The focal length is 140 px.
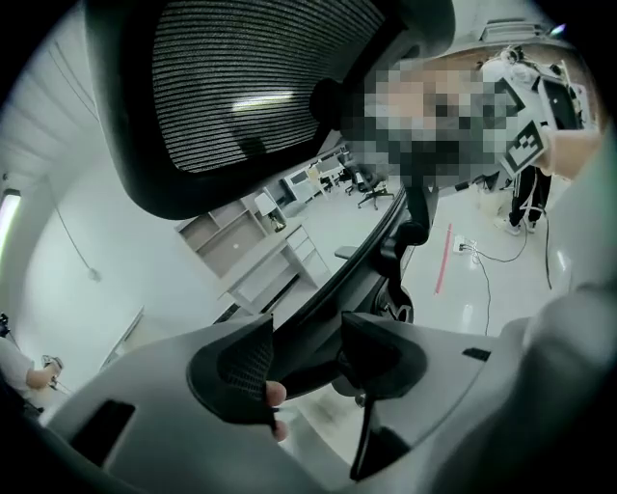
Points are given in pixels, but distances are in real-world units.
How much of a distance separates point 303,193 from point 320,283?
3895 mm

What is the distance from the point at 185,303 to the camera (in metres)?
1.034

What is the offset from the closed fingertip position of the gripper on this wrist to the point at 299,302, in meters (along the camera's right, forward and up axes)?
(-0.107, 1.416, -0.575)

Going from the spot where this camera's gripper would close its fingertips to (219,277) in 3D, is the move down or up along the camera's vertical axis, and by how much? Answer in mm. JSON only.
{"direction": "down", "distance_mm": 250}

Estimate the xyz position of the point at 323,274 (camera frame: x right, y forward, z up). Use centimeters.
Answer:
(16.6, 158.7, -32.7)

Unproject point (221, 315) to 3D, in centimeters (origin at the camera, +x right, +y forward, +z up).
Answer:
(-89.0, 127.4, -72.6)

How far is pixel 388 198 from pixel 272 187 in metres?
3.418

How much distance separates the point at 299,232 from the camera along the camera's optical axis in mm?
1301

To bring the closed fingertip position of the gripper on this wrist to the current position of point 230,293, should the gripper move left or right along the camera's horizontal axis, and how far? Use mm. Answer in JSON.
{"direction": "left", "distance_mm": 589}

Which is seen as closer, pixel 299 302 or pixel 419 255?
pixel 419 255

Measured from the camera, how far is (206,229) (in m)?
1.139

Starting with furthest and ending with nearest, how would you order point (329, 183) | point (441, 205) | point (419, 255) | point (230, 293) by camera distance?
point (329, 183) → point (441, 205) → point (419, 255) → point (230, 293)

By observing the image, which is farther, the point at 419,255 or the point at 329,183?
the point at 329,183

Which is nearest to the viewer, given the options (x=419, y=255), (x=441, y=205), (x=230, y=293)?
(x=230, y=293)

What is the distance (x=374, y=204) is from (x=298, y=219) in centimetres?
157.9

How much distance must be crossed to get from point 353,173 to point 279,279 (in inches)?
75.63

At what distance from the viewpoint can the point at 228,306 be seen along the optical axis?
130.9 centimetres

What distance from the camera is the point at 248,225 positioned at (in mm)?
1380

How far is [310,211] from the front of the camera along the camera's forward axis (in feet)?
12.161

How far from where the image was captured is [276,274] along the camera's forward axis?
153.6 cm

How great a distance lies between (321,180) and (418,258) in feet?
11.083

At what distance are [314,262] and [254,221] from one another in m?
0.730

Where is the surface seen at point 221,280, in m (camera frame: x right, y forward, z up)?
(-0.778, 1.170, -0.315)

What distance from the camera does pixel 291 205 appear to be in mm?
4704

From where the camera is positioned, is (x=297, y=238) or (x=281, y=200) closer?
(x=297, y=238)

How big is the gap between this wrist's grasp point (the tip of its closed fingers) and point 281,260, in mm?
1505

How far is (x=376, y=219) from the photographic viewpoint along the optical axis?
200.1 cm
